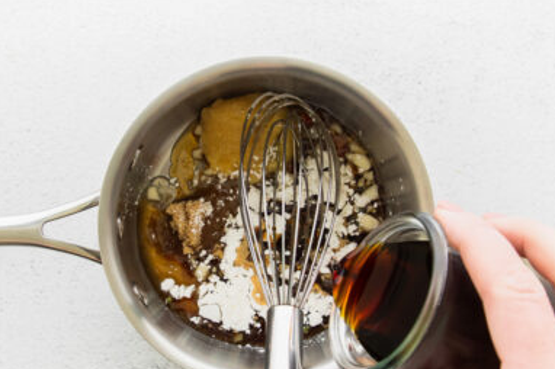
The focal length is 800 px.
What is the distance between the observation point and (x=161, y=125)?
57 cm

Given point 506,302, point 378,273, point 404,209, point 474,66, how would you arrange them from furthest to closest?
point 474,66
point 404,209
point 378,273
point 506,302

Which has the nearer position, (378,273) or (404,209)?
(378,273)

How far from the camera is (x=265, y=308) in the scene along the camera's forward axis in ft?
1.91

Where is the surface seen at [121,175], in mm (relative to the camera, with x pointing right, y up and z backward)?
(-104, 6, -527)

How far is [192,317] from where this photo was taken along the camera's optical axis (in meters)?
0.58

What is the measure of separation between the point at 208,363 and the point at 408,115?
0.26 metres

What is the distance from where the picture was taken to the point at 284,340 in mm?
484

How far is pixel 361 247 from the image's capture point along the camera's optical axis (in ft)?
1.61

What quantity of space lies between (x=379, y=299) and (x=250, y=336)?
16 centimetres

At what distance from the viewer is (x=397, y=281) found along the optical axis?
0.44 meters

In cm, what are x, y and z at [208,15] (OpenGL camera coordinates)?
(-6, 14, -65)

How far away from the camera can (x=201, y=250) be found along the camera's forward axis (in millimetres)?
587

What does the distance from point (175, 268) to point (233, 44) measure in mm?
187

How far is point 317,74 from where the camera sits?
1.77 ft

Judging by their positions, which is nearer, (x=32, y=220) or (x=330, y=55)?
(x=32, y=220)

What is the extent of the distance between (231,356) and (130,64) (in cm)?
25

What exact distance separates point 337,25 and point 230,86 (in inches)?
5.2

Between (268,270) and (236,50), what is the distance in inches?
7.2

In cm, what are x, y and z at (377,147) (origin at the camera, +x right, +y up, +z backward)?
(7, 3, -58)

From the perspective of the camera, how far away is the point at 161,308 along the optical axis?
22.6 inches

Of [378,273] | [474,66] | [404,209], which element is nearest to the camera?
[378,273]

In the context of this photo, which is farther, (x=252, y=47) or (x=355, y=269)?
(x=252, y=47)
